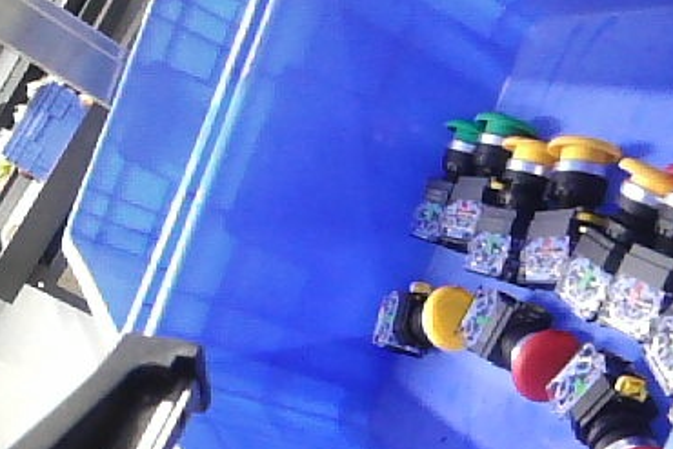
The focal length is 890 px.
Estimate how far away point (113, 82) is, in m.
0.884
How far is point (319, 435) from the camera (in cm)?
54.0
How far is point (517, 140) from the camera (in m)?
0.472
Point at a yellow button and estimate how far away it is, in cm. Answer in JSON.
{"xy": [444, 309], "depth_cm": 49.2}
